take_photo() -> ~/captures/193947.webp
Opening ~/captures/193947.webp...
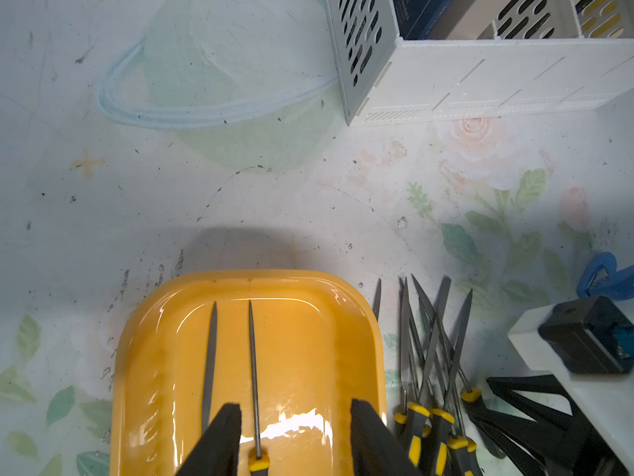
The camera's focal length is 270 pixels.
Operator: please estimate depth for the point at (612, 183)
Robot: 360 mm
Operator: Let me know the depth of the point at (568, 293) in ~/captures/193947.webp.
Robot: 317 mm
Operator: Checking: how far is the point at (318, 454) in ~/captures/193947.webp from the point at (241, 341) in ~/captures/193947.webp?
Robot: 112 mm
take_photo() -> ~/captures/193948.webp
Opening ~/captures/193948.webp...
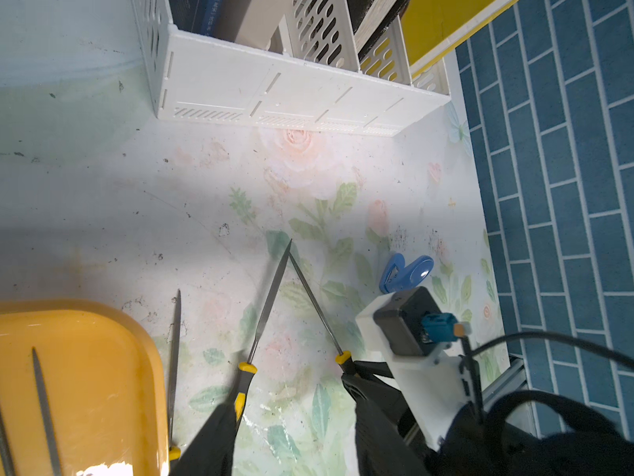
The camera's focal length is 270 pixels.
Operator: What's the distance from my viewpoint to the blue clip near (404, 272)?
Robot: 350 mm
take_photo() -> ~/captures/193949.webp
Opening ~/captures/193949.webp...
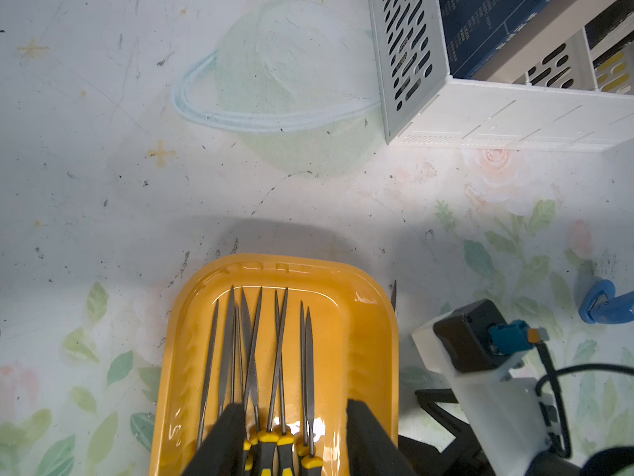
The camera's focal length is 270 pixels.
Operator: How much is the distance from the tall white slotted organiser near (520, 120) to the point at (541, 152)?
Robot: 115 mm
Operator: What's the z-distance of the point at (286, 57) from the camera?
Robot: 300 mm
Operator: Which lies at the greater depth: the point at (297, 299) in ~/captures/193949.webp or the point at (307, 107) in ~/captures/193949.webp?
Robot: The point at (307, 107) in ~/captures/193949.webp
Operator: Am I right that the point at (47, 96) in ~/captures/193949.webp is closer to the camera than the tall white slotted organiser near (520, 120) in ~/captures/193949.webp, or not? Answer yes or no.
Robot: Yes
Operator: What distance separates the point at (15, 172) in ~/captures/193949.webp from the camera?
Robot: 206 mm
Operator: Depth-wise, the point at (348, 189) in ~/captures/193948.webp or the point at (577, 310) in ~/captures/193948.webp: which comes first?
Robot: The point at (348, 189) in ~/captures/193948.webp
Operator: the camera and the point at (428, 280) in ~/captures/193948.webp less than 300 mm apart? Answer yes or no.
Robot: No
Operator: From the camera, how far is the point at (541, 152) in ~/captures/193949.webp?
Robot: 381 mm
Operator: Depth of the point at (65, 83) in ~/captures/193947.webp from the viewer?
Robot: 218 mm
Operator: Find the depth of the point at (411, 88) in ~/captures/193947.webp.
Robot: 244 mm
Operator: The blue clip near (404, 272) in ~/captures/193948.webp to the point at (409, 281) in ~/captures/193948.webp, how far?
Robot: 13 mm
